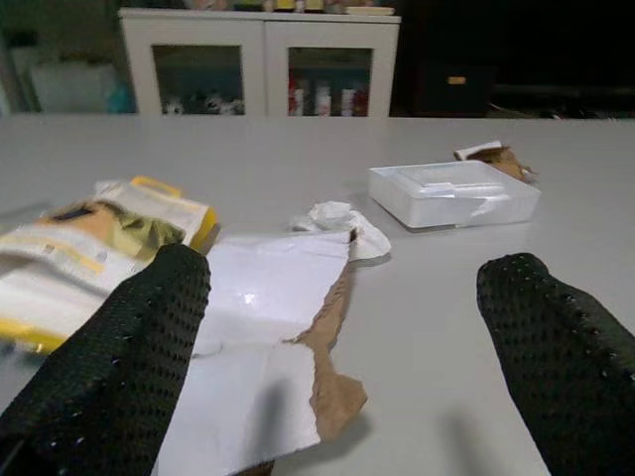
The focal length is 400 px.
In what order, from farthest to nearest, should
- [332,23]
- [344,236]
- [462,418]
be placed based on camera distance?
[332,23]
[344,236]
[462,418]

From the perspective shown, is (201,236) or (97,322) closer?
(97,322)

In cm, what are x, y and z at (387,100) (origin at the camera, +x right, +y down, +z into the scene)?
(20.3, -38.4, 114.7)

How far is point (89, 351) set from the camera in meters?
0.061

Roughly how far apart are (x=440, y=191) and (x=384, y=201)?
0.059 meters

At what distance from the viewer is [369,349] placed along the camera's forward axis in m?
0.251

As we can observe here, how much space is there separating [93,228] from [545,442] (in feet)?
0.872

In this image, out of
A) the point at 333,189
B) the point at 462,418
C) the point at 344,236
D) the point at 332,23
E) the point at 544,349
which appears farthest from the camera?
the point at 332,23

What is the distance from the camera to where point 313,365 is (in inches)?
7.38

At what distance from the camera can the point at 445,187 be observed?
39.7cm

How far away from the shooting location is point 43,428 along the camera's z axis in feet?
0.165

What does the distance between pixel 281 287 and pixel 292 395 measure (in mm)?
95

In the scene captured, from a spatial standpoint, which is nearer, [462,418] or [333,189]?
[462,418]

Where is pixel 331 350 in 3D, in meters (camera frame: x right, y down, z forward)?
(0.009, 0.072, 0.250)

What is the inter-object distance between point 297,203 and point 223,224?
0.279ft

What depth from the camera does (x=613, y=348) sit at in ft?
0.207

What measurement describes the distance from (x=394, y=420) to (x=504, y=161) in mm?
419

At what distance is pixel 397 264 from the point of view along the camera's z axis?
0.335 m

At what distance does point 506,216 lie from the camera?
403 millimetres

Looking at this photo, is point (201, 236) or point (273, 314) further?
point (201, 236)

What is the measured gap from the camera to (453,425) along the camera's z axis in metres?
0.205

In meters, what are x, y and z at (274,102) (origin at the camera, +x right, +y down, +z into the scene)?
(-0.118, -0.370, 1.123)

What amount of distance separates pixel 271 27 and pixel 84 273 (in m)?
0.966
